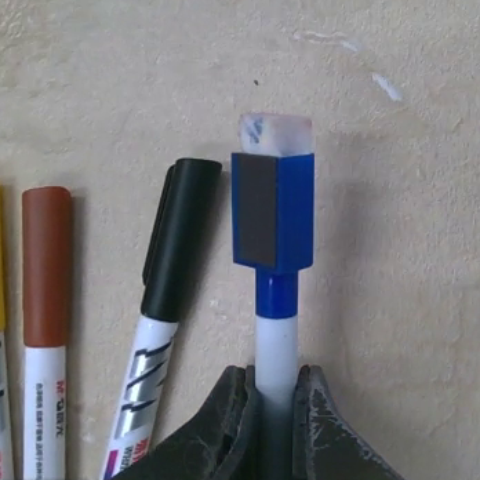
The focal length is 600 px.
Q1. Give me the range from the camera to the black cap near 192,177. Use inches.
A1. Around 6 in.

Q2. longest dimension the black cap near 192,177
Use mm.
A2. Approximately 41 mm.

